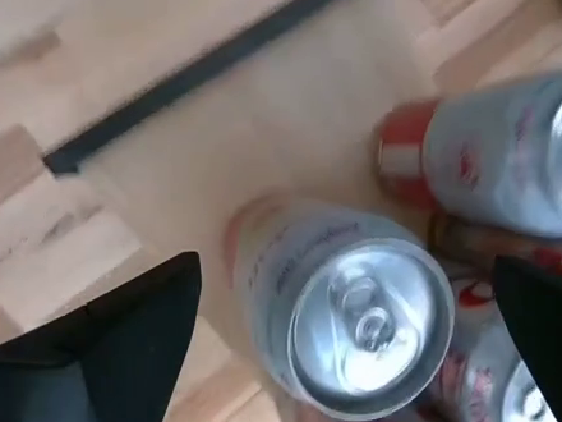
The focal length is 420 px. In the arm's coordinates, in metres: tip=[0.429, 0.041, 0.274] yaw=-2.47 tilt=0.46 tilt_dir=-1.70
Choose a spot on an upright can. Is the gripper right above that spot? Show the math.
Upright can: at (356, 312)
Spot straight below the gripper: (343, 261)
Gap right in the image ~ 0.004 m
Gap up in the image ~ -0.016 m
Image right, in the arm's axes = (cos(yaw), sin(yaw)) = (cos(-2.47), sin(-2.47)) = (-0.783, -0.622)
Image up, in the arm's axes = (-sin(yaw), cos(yaw)) = (0.622, -0.783)
Move = gap right * image right + gap up * image up = 0.004 * (-0.783, -0.622) + (-0.016) * (0.622, -0.783) = (-0.013, 0.010) m
Goal = tip + move = (0.429, 0.041) + (-0.013, 0.010) = (0.416, 0.051) m
Length of the move = sqrt((-0.013)**2 + 0.010**2) = 0.016 m
Lined up (within 0.02 m)? 0.016 < 0.02, so yes
